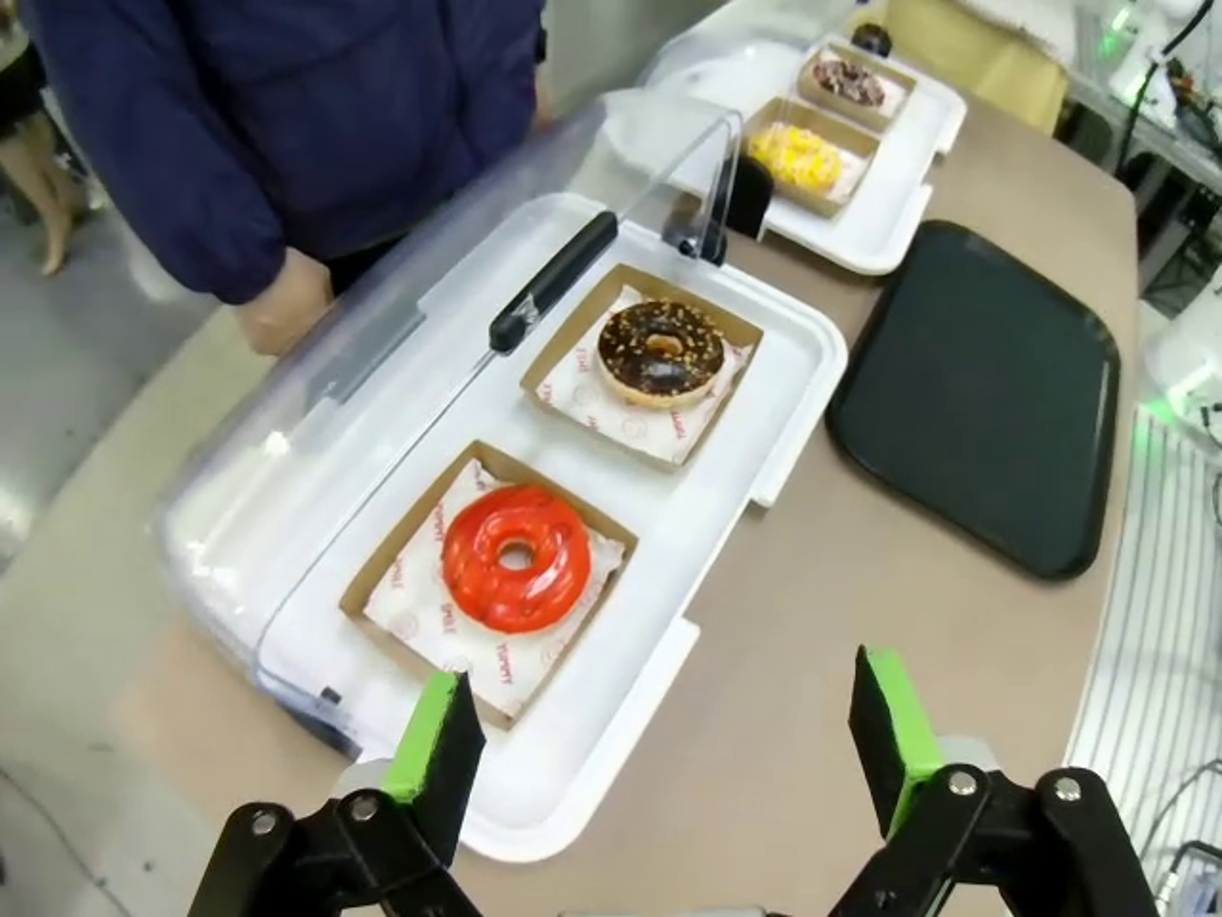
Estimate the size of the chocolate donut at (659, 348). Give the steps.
Real size ~ 9.2 cm
Edge pixels: (598, 354), (724, 354)
Size in pixels = 724 - 598 = 126 px
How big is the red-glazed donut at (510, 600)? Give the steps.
Real size ~ 9.2 cm
Edge pixels: (517, 486), (517, 633)
Size in pixels = 633 - 486 = 147 px
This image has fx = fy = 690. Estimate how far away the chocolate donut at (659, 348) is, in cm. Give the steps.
Depth = focal length * real size / size in pixels = 690 * 9.2 / 126 = 50.4 cm
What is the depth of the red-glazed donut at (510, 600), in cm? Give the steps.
Depth = focal length * real size / size in pixels = 690 * 9.2 / 147 = 43.2 cm
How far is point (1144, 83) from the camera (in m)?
1.197
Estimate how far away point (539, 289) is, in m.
0.288
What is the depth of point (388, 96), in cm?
44.5
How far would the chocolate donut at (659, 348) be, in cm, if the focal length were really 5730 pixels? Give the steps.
Depth = focal length * real size / size in pixels = 5730 * 9.2 / 126 = 418.4 cm
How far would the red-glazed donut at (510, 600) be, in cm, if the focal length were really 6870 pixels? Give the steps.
Depth = focal length * real size / size in pixels = 6870 * 9.2 / 147 = 430.0 cm
